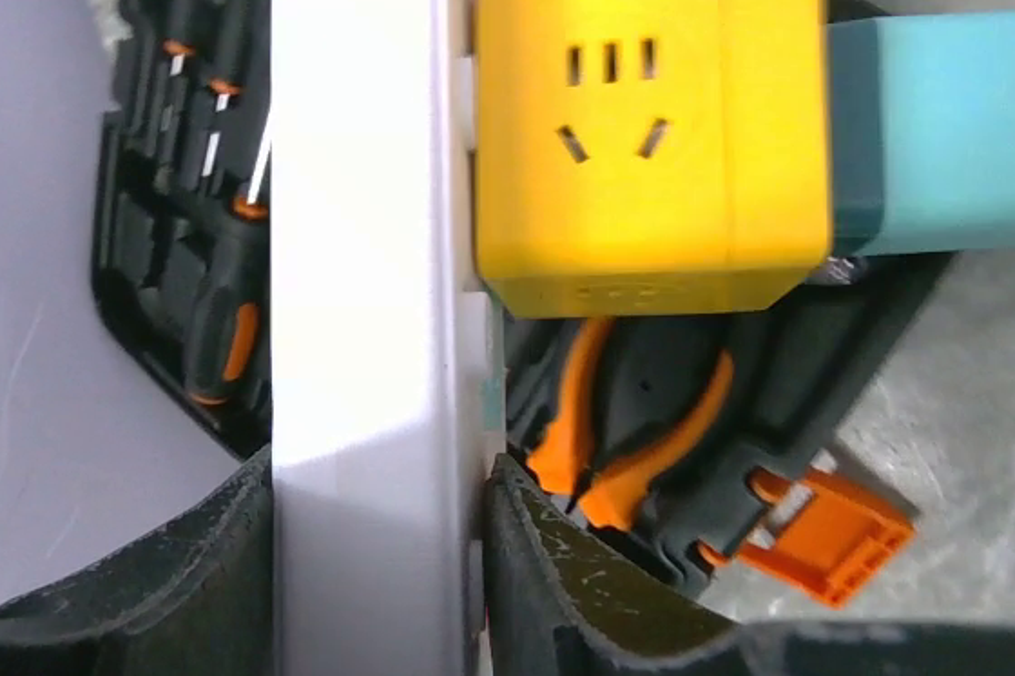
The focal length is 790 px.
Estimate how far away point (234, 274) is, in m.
0.32
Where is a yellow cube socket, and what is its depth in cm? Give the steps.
Location: (655, 211)
Opposite edges: (477, 130), (825, 118)
Size in pixels = sqrt((825 - 477)^2 + (130 - 118)^2) = 348 px
Actual size: about 5.6 cm
Depth = focal length * actual size / size in pixels = 790 * 5.6 / 348 = 12.7 cm
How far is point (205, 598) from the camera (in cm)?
8.0
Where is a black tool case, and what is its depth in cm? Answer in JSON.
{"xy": [164, 205], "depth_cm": 35.9}
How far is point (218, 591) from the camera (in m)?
0.08
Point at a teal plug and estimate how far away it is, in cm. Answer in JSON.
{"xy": [954, 84], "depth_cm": 14.1}
